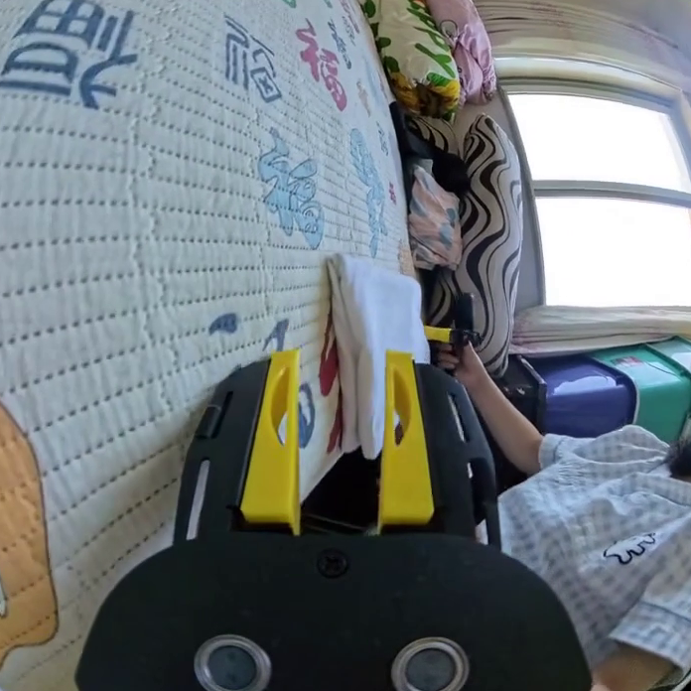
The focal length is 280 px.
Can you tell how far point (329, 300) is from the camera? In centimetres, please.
It's 21.7 cm away.

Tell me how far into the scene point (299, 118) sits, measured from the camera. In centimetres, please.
17.0 cm, roughly.

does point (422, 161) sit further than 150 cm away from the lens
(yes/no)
no

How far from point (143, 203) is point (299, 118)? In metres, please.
Looks like 0.160 m.

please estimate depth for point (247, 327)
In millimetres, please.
128 mm from the camera.

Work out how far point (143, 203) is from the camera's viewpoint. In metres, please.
About 0.075 m.

